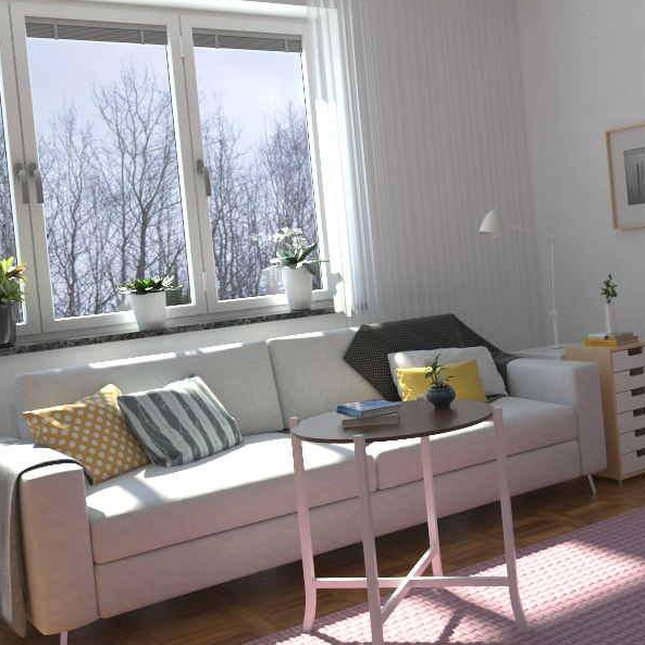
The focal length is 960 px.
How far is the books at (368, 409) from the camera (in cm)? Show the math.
Edges: (336, 411), (400, 402)
Real size ≈ 19.6 cm
Size in pixels = √((400 − 336)² + (411 − 402)²) = 65 px
Depth = focal length × real size / size in pixels = 960 × 19.6 / 65 = 289.5 cm
